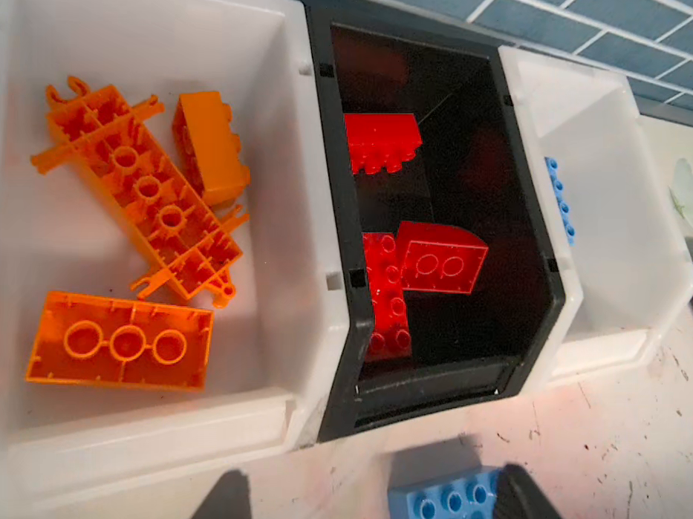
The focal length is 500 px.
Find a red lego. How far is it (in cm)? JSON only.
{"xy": [440, 251], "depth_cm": 28.1}
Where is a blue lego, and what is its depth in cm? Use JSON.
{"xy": [440, 511], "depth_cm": 24.3}
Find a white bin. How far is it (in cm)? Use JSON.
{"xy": [163, 35], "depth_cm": 22.1}
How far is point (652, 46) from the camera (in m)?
0.465
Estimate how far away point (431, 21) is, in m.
0.397
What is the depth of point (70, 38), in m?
0.212
